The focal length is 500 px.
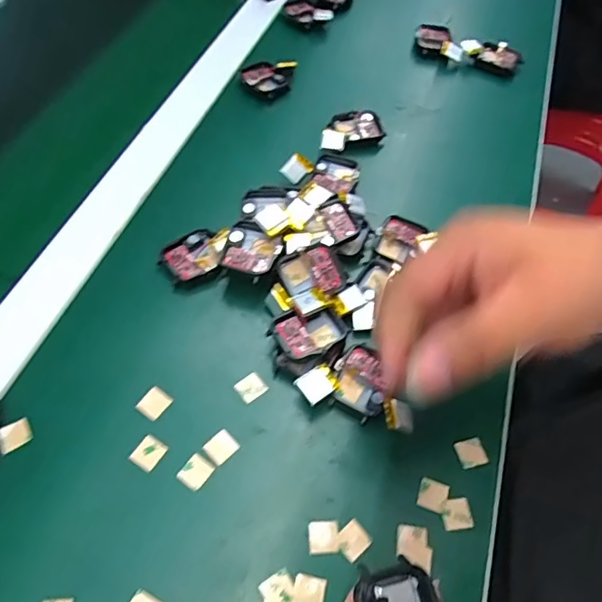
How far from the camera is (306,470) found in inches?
11.50

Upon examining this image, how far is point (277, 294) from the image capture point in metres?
0.329

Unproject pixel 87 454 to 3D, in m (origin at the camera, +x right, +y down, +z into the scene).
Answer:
(-0.124, 0.089, 0.290)

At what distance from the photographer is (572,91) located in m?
0.983

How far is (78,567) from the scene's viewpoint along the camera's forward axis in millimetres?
259

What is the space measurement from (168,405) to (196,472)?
1.80 inches

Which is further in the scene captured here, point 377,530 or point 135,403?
point 135,403

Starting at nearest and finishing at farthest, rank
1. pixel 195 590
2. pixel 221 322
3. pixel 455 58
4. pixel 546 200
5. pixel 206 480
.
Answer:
pixel 195 590
pixel 206 480
pixel 221 322
pixel 455 58
pixel 546 200

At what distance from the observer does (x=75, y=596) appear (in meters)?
0.252

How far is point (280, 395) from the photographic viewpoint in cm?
31.7

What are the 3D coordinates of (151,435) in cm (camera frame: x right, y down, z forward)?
(-8.9, 8.0, 29.7)

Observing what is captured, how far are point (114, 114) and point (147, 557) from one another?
2.221 feet

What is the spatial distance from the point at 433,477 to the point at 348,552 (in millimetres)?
66

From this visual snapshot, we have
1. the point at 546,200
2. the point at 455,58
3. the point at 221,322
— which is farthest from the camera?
the point at 546,200

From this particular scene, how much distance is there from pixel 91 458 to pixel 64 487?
2.0cm

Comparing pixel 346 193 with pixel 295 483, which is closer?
pixel 295 483

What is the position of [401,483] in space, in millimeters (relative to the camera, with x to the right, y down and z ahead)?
(59, 106, 291)

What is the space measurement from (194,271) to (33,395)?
127 millimetres

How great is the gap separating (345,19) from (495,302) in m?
0.451

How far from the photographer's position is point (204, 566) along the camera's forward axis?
26.1cm

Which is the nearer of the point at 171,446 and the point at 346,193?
the point at 171,446

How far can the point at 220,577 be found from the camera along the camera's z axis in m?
0.259

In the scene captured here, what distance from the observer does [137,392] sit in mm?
312
